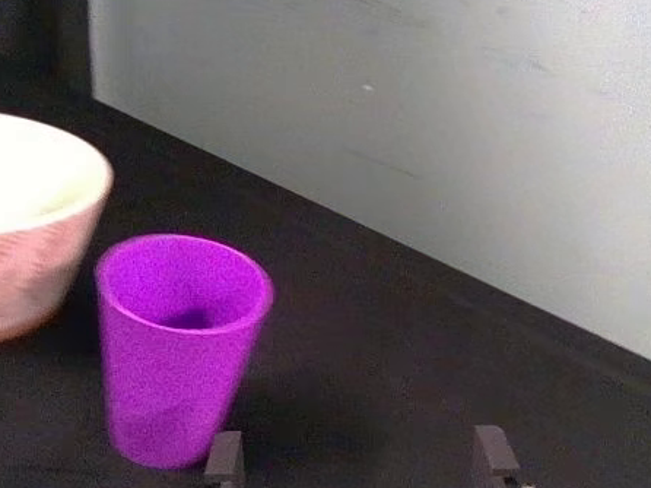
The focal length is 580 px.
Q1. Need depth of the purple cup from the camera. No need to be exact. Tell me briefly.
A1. Somewhere near 26 cm.

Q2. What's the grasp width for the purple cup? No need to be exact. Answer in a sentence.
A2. I'd put it at 6 cm.

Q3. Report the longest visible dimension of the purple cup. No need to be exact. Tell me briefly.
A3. About 9 cm, I think.

